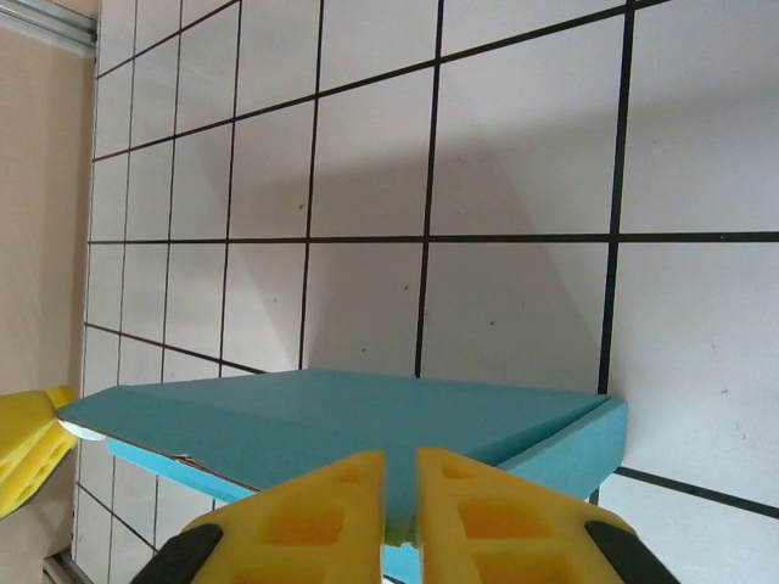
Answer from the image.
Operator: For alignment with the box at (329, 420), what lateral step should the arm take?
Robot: left 2.3 centimetres
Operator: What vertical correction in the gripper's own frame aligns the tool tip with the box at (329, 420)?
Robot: down 3.9 centimetres
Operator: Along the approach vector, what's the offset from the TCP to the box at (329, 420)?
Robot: 6.1 centimetres
